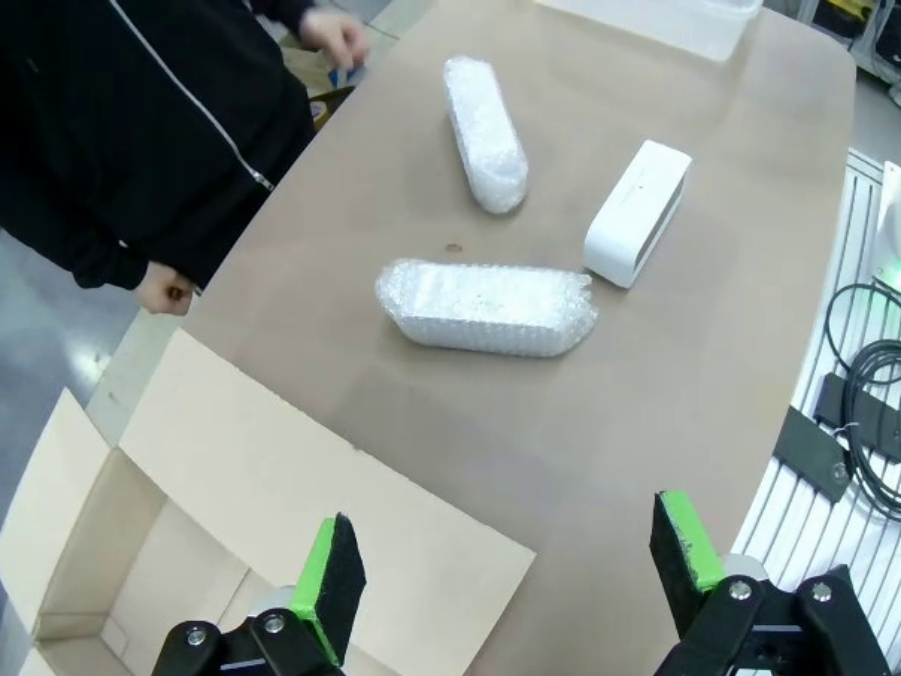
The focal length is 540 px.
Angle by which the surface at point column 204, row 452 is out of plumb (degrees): 86°
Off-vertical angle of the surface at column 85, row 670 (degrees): 1°
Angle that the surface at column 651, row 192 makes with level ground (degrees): 1°
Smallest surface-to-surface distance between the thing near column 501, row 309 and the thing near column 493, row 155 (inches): 4 inches
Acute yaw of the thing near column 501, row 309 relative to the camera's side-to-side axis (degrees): 7°
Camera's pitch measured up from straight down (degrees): 23°
